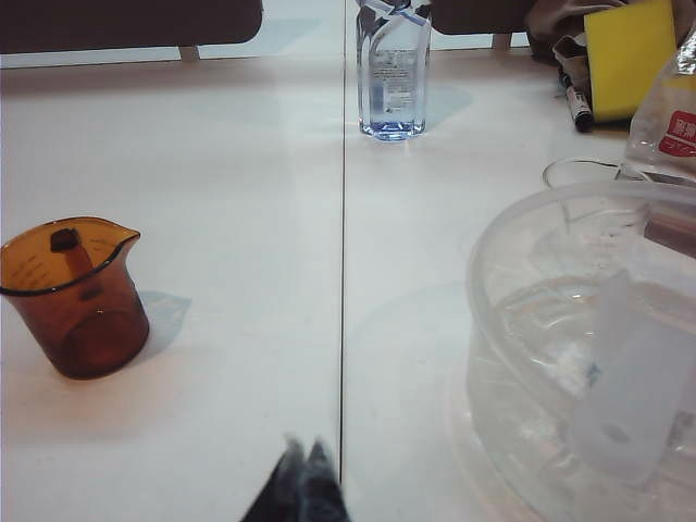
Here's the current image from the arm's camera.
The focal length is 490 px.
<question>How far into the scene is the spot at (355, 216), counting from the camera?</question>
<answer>About 13.9in</answer>
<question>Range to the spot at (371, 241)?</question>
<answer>About 13.0in</answer>
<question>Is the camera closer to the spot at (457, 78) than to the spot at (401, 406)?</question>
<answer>No</answer>
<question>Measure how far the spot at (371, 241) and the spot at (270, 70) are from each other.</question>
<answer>About 14.6in</answer>
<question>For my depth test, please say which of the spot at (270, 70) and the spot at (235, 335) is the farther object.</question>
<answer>The spot at (270, 70)</answer>
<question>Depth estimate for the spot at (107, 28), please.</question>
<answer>About 23.8in</answer>
